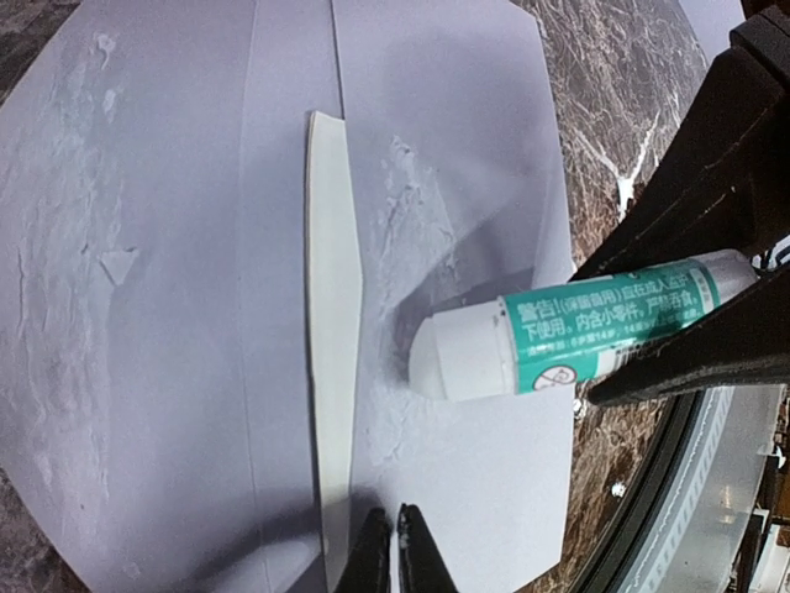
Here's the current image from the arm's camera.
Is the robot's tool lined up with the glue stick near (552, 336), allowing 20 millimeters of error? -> Nope.
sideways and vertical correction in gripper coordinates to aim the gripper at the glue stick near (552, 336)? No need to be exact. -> Right 0.03 meters and up 0.05 meters.
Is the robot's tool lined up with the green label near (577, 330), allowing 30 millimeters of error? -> Nope.
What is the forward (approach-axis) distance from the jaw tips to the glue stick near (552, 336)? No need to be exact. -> 0.01 meters.
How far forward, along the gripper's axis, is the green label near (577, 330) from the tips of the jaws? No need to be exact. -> 0.01 meters.
